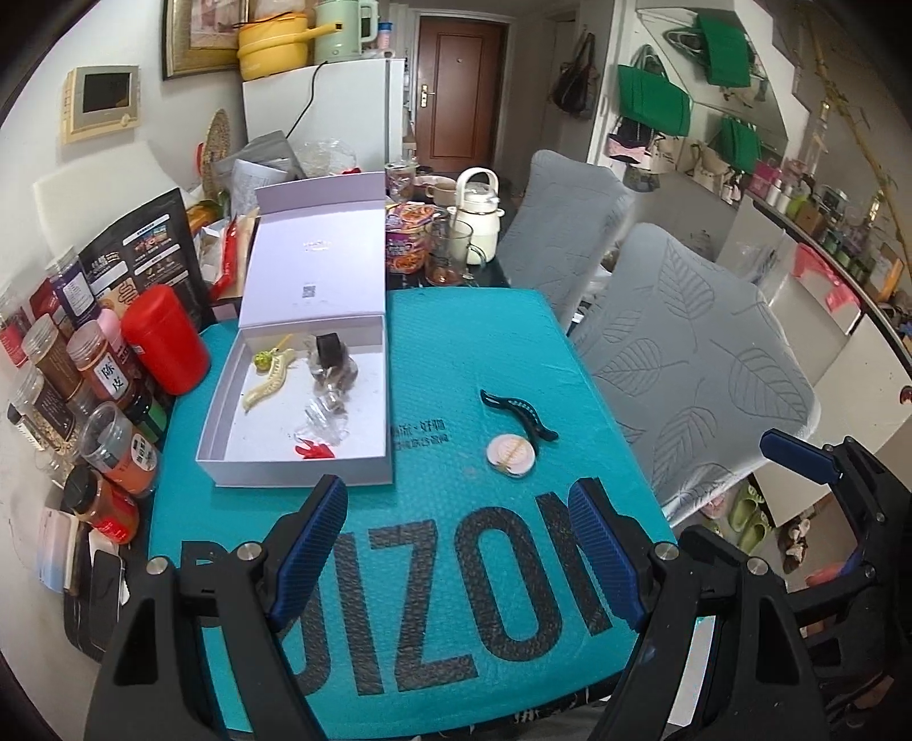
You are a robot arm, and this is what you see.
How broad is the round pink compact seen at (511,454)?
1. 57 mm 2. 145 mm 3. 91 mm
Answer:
1.
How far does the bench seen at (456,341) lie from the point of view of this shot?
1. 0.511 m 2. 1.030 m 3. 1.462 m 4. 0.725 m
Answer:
1.
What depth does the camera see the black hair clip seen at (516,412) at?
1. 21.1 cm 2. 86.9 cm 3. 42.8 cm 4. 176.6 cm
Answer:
3.
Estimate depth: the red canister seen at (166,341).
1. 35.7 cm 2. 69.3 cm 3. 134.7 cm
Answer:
1.
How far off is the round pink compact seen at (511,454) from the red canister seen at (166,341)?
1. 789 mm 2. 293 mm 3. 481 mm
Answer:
3.
